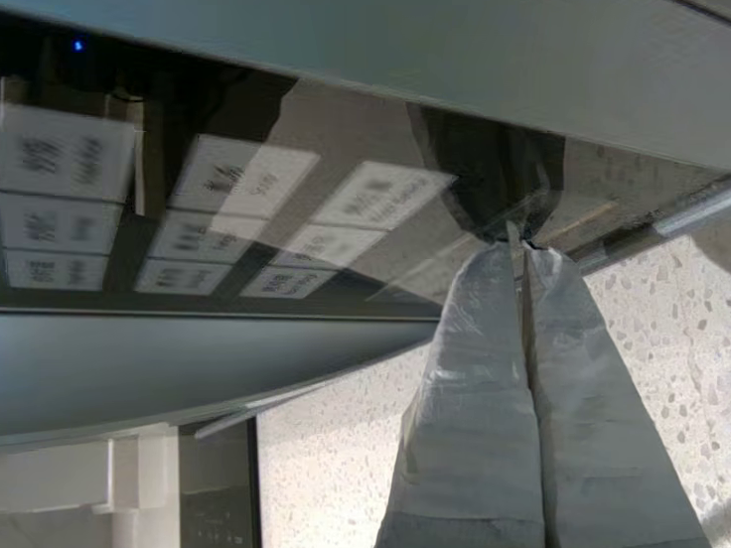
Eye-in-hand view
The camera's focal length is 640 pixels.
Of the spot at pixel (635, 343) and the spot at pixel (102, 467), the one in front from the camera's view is the spot at pixel (635, 343).
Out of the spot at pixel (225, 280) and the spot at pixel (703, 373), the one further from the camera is the spot at pixel (703, 373).
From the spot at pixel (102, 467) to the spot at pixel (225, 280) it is forty-six inches.
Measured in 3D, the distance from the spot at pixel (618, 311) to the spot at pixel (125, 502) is forty-four inches.
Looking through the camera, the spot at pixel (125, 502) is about forty-four inches away.
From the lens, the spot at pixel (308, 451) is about fifteen inches away.
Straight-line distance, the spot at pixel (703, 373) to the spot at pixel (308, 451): eleven inches.
